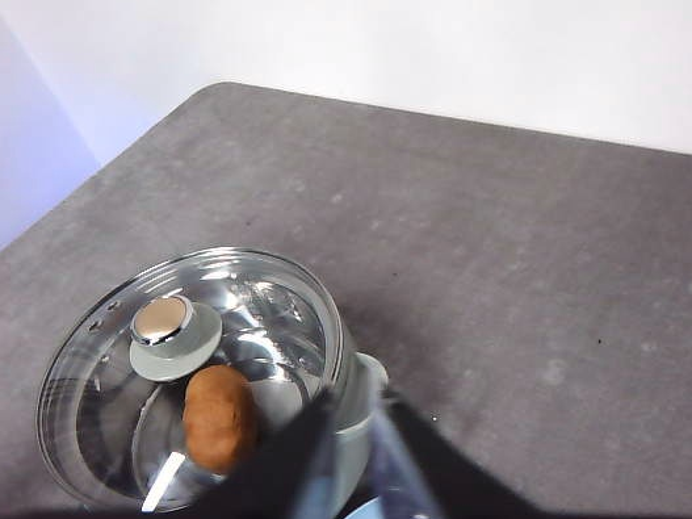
**Where is the potato located at (218, 417) left-right relative to the gripper fingers, and how far, in mm?**
left 108

**up/down in my cam frame to face the potato located at (218, 417)**
down

**How far must you still advance to be level with the potato located at (218, 417), in mm?**
279

